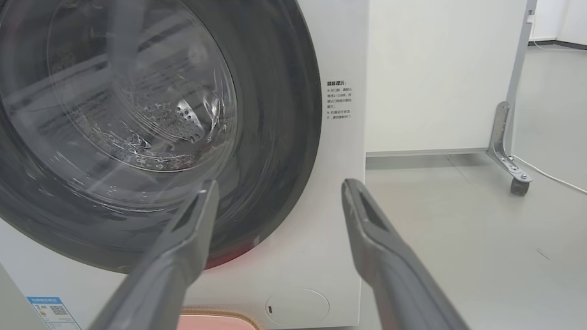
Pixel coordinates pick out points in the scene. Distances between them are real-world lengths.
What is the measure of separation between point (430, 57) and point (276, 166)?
0.761 metres

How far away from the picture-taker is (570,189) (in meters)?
0.944

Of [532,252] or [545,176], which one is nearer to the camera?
[532,252]

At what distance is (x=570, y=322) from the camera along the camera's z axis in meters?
0.561

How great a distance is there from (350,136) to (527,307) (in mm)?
538

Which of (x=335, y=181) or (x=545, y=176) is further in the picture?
(x=545, y=176)

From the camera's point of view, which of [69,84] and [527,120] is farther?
[527,120]

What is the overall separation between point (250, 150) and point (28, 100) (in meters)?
0.298

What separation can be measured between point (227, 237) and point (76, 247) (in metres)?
0.221

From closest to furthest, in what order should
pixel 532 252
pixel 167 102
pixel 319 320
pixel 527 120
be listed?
pixel 167 102 → pixel 319 320 → pixel 532 252 → pixel 527 120

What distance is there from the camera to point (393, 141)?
1.071 m

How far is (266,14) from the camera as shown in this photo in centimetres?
32.2

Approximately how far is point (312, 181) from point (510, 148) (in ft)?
3.104

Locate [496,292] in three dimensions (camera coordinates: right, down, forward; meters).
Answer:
(0.425, 0.267, 0.643)

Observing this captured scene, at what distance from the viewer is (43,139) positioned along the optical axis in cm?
42.2

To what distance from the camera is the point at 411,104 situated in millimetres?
1010

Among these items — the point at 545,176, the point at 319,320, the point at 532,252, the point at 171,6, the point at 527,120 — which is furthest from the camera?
the point at 527,120

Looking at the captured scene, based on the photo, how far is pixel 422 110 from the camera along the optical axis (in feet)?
3.333

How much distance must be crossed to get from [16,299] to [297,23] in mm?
938

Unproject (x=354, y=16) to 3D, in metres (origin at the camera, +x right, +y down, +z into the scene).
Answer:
(0.066, -0.162, 0.351)

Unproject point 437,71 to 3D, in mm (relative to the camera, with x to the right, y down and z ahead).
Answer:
(432, -282, 960)

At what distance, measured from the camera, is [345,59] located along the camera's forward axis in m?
0.371

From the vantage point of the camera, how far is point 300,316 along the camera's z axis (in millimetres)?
574
